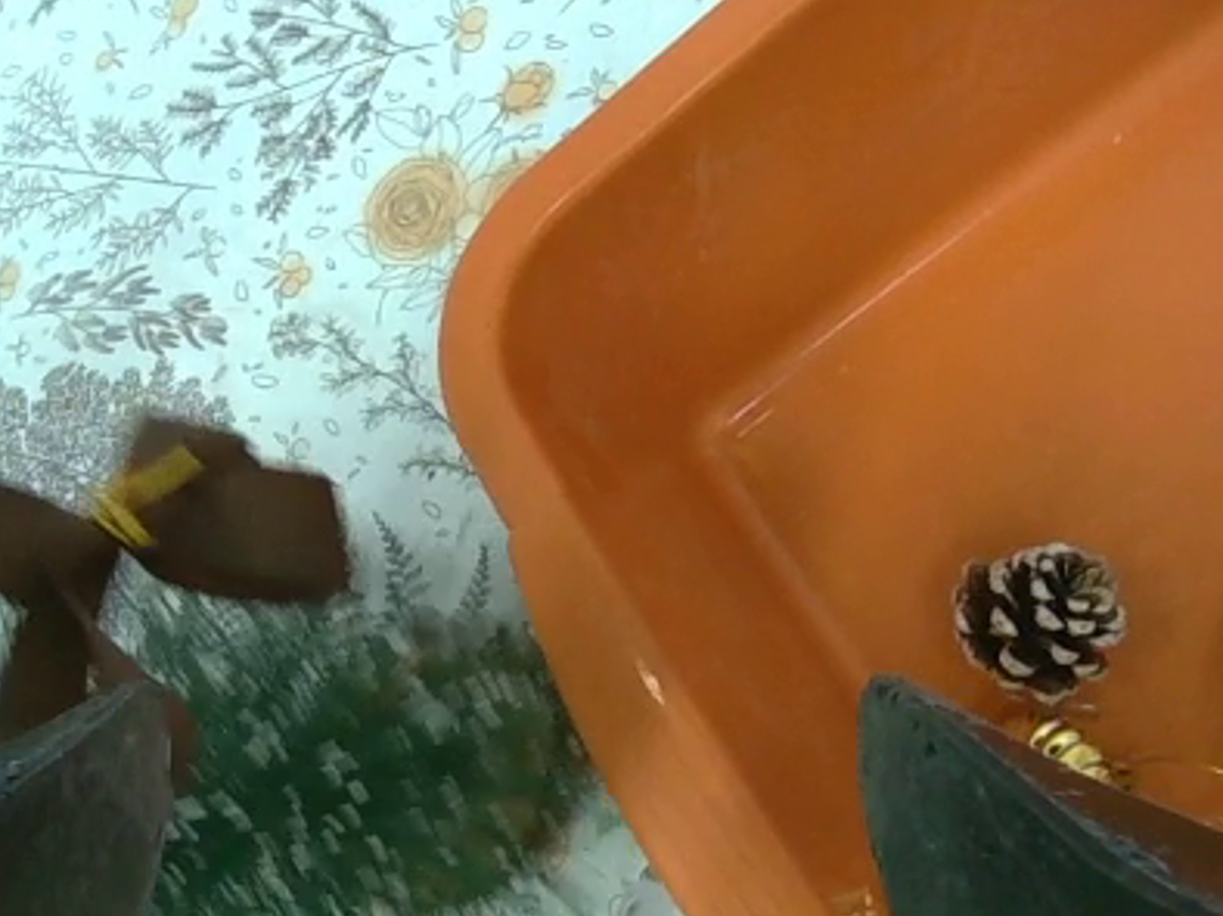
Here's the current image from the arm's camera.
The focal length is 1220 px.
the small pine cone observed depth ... 28.0 centimetres.
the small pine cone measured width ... 3.6 centimetres.
